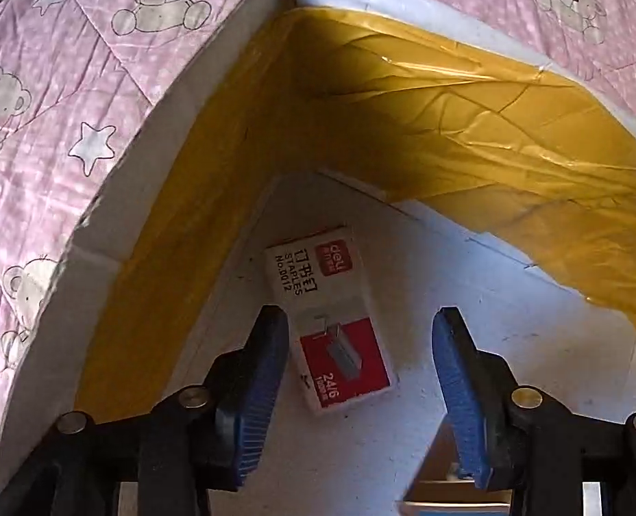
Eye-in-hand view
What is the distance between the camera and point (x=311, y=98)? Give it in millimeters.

122 millimeters.

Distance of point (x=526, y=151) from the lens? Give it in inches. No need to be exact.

4 inches.

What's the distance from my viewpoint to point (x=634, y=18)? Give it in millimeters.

229 millimeters.

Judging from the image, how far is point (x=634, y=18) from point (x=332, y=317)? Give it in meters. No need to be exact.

0.34 meters.

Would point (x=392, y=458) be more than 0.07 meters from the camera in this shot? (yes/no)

Yes.

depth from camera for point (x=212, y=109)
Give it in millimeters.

82 millimeters.

